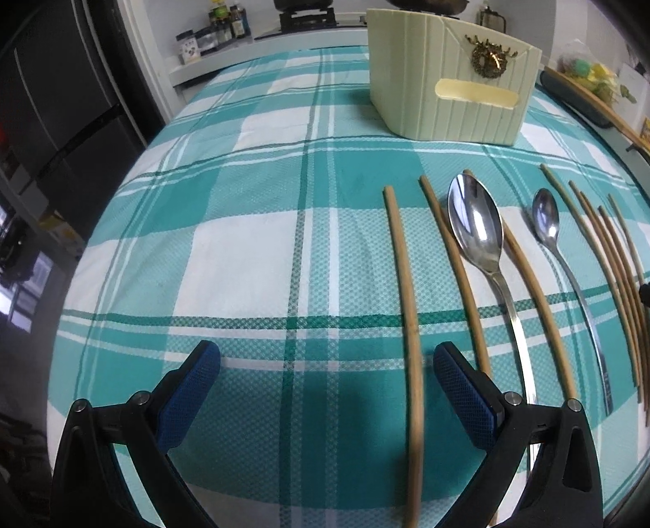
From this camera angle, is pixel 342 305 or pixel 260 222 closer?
pixel 342 305

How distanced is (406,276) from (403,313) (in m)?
0.021

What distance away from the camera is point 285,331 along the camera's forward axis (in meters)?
0.127

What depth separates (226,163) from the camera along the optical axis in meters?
0.217

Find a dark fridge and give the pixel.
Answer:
(58, 100)

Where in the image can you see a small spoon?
[546, 220]

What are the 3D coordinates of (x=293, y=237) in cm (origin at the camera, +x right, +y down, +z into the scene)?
(-2.0, -1.7, 15.9)

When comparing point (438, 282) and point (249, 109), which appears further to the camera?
point (249, 109)

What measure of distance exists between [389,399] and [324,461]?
42mm

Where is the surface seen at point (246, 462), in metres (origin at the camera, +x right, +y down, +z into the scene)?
(-0.038, 0.094, 0.091)

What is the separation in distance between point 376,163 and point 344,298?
11.9cm

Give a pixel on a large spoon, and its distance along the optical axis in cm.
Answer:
(478, 228), 13.1 cm

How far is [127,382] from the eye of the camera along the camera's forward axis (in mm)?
114

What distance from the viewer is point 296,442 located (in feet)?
0.315

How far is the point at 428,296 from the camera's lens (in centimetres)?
12.8

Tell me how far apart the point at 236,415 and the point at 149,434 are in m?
0.064

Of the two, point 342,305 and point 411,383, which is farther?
point 342,305

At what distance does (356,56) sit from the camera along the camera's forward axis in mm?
417

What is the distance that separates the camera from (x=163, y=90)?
473 mm

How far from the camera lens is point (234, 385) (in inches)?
4.45

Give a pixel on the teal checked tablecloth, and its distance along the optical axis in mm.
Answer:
(253, 253), 155 mm

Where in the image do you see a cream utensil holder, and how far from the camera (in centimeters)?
[447, 80], 15.1 centimeters
